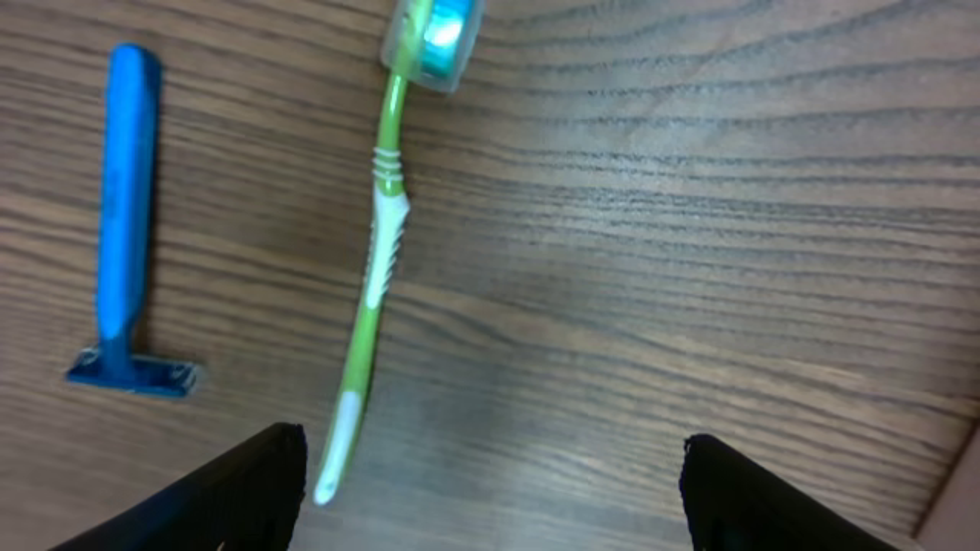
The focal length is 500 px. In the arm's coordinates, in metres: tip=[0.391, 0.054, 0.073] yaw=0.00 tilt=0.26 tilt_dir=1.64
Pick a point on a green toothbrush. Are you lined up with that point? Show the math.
Green toothbrush: pixel (426, 48)
Where the gripper would land: (493, 327)
Error right in the image ≈ -0.021 m
Error up in the image ≈ 0.088 m
Image right, in the arm's axes = (cos(yaw), sin(yaw)) = (cos(0.00), sin(0.00)) = (1.000, 0.000)
Image up, in the arm's axes = (-sin(yaw), cos(yaw)) = (0.000, 1.000)
Move = error right × image right + error up × image up = -0.021 × (1.000, 0.000) + 0.088 × (0.000, 1.000) = (-0.021, 0.088) m
Goal = tip + move = (0.391, 0.054) + (-0.021, 0.088) = (0.370, 0.142) m
Length of the move = √((-0.021)² + 0.088²) = 0.090 m
Lined up (within 0.02 m)? 0.090 ≥ 0.02, so no
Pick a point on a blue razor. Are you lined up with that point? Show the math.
Blue razor: pixel (107, 368)
Where the gripper would land: (493, 327)
Error right in the image ≈ -0.130 m
Error up in the image ≈ -0.013 m
Image right, in the arm's axes = (cos(yaw), sin(yaw)) = (cos(0.00), sin(0.00)) = (1.000, 0.000)
Image up, in the arm's axes = (-sin(yaw), cos(yaw)) = (0.000, 1.000)
Move = error right × image right + error up × image up = -0.130 × (1.000, 0.000) + (-0.013) × (0.000, 1.000) = (-0.130, -0.013) m
Goal = tip + move = (0.391, 0.054) + (-0.130, -0.013) = (0.261, 0.041) m
Length of the move = √((-0.130)² + (-0.013)²) = 0.131 m
Lined up (within 0.02 m)? 0.131 ≥ 0.02, so no
